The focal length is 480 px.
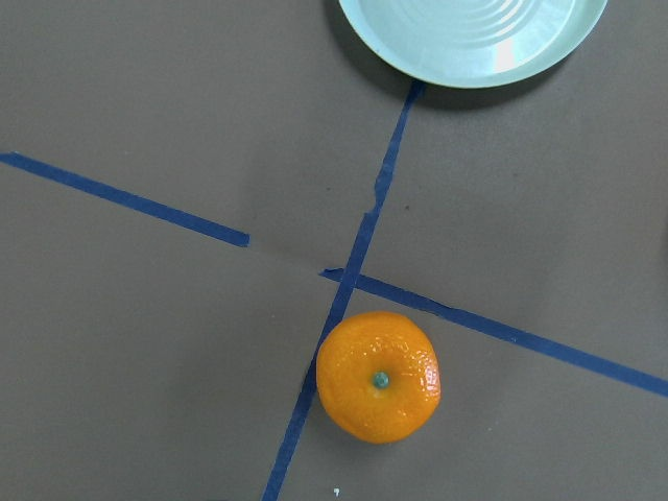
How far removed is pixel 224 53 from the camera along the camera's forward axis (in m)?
0.31

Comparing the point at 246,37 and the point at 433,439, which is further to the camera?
the point at 246,37

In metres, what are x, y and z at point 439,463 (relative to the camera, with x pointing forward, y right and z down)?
(0.288, 0.062, 0.128)

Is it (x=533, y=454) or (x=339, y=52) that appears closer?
(x=533, y=454)

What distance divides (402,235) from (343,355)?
0.09m

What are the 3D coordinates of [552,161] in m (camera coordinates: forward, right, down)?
(0.302, 0.136, -0.055)

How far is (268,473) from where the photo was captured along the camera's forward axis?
0.29m

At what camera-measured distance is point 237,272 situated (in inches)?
11.81

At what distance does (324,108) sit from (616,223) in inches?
7.71

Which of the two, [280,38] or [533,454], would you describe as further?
[280,38]

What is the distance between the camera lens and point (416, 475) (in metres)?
0.29

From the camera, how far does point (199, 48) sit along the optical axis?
313 millimetres

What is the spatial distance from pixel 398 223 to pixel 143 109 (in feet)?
0.59

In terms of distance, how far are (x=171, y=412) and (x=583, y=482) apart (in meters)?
0.25

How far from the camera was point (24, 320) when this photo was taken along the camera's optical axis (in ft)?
0.98

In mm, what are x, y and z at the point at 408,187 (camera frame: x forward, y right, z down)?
(302, 46, -39)

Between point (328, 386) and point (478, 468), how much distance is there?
0.355 feet

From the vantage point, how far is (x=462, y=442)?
0.29 metres

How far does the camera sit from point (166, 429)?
293mm

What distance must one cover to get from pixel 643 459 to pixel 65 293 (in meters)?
0.37

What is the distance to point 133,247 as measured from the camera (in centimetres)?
30.2
